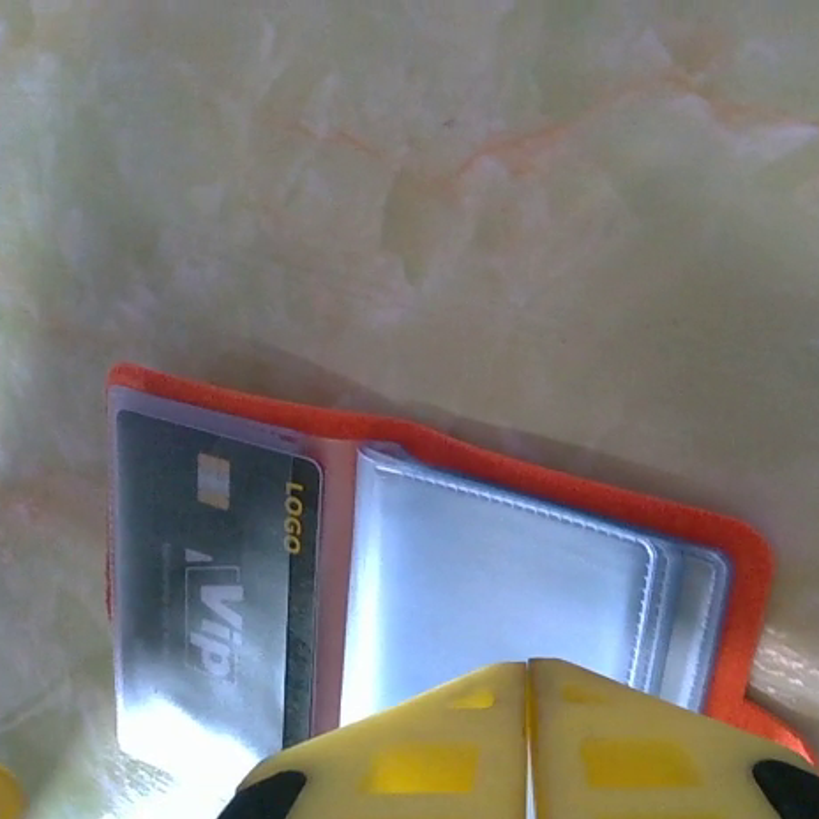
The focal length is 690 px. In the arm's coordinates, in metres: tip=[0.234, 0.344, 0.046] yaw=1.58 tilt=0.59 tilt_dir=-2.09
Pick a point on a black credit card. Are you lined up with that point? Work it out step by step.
Black credit card: pixel (217, 512)
Going straight down, the gripper lands at: (599, 625)
Offset right in the picture: about -0.083 m
Offset up in the picture: about 0.012 m
Picture right, in the arm's axes = (cos(yaw), sin(yaw)) = (cos(1.58), sin(1.58)) = (-0.009, 1.000)
Picture up, in the arm's axes = (-sin(yaw), cos(yaw)) = (-1.000, -0.009)
Move = offset right * picture right + offset up * picture up = -0.083 * (-0.009, 1.000) + 0.012 * (-1.000, -0.009) = (-0.011, -0.083) m
Target = tip + move = (0.234, 0.344) + (-0.011, -0.083) = (0.223, 0.261) m
Distance to move = sqrt((-0.011)^2 + (-0.083)^2) = 0.084 m
Lined up (within 0.02 m)? 0.084 >= 0.02, so no
